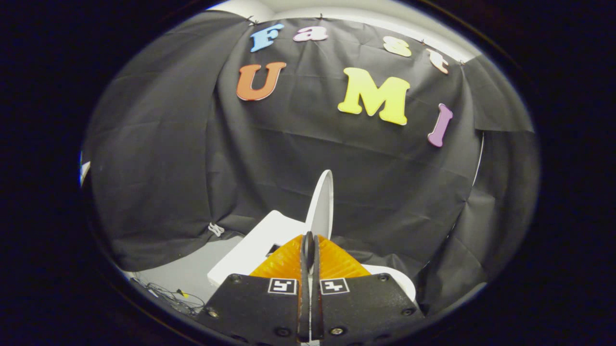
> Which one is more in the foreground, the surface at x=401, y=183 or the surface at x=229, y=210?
The surface at x=401, y=183
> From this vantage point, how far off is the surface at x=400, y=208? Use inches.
36.5 inches
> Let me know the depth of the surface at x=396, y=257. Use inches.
38.4 inches
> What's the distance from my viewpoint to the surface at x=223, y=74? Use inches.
29.1 inches
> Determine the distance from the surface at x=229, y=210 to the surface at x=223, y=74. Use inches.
49.3 inches
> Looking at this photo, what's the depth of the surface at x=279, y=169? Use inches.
39.4 inches
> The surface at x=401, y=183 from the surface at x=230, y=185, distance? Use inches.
47.8 inches
